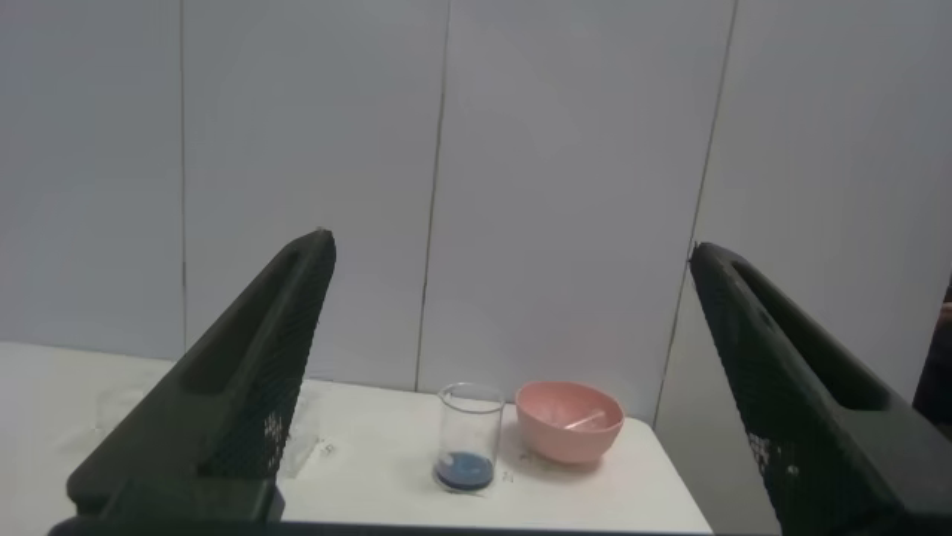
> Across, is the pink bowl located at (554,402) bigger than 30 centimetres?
no
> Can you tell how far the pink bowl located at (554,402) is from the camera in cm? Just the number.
72.2
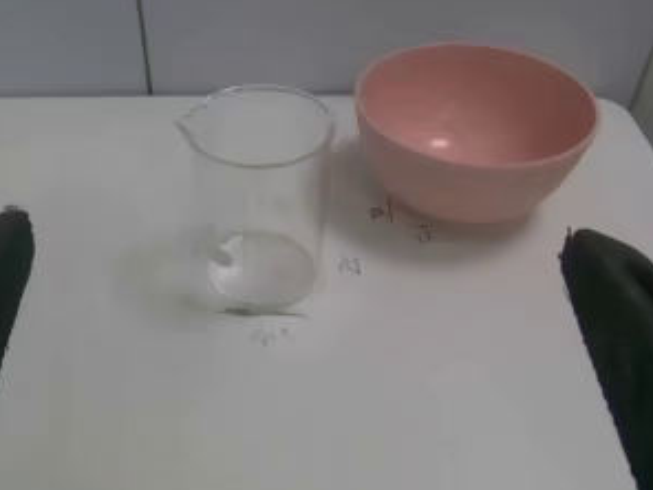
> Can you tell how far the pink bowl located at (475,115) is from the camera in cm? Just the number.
50.5
